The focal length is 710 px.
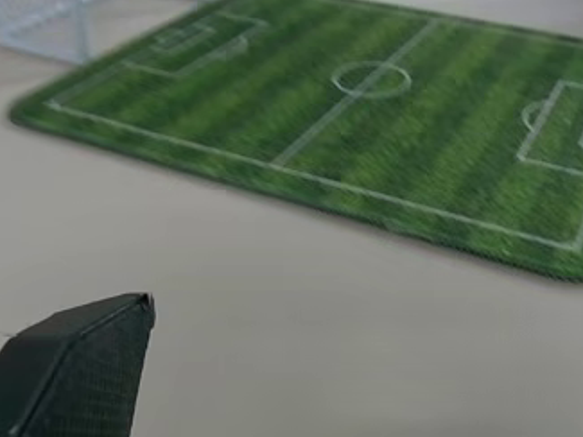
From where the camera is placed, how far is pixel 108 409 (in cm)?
8.4

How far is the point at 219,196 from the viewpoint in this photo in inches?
9.25

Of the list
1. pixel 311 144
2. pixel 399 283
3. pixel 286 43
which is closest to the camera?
pixel 399 283

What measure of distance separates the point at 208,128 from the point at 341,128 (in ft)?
0.161

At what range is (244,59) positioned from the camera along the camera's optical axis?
1.055 feet

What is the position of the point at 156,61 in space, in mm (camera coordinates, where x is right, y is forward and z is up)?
(-58, 320, 68)

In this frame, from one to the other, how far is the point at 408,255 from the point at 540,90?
0.129m

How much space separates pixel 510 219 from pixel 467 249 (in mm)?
22

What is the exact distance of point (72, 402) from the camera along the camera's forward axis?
0.073 meters

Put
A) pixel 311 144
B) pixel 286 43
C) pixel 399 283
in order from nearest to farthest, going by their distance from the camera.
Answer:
pixel 399 283 → pixel 311 144 → pixel 286 43

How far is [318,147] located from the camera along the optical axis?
0.841ft

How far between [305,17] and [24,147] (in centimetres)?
16.6

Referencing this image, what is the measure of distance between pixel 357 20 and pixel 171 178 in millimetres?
163

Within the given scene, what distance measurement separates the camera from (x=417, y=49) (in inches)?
13.05

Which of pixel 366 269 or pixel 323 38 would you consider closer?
pixel 366 269

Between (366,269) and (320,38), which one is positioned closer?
(366,269)

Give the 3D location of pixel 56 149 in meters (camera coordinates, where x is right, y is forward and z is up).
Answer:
(-0.083, 0.261, 0.024)

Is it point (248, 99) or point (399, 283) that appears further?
point (248, 99)

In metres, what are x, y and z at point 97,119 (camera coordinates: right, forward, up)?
(-0.072, 0.276, 0.037)

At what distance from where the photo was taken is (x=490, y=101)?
0.286m

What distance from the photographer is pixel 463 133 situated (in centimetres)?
26.5

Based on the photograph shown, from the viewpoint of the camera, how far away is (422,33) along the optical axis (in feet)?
1.143

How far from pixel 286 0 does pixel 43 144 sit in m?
0.174
